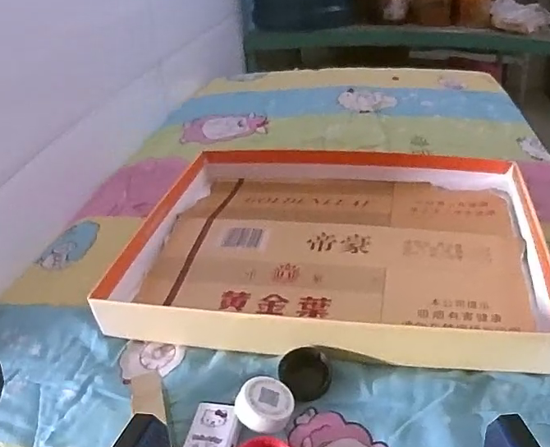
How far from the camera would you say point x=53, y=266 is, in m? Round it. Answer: 0.41
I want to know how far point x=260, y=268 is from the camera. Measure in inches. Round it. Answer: 15
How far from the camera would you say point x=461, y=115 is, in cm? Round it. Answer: 62
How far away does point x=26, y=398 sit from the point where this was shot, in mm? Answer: 285
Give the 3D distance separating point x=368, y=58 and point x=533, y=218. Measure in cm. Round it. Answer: 158
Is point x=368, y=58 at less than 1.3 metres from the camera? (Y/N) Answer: N.
